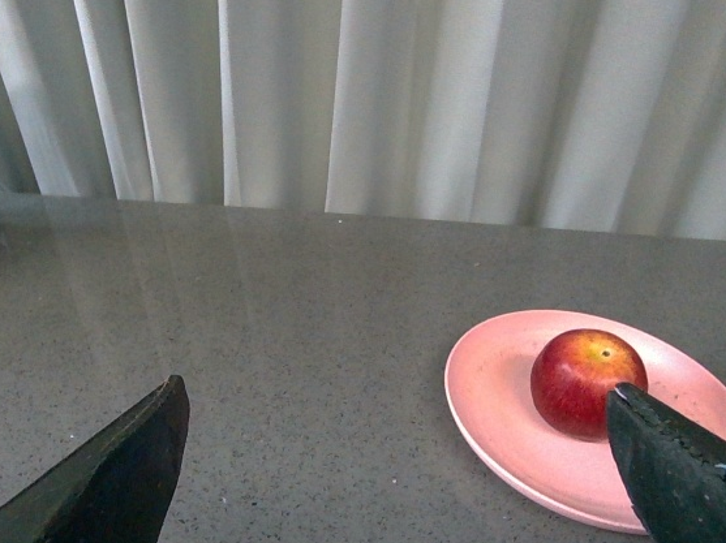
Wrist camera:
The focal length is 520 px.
Input: With the camera's leftward direction counted as positive, is the sideways correction the gripper needs to line up with the apple near (584,362) positive or negative?
Output: negative
Input: Does the left side of the frame lie nearer to the plate near (482,356) than the right side does?
Output: no
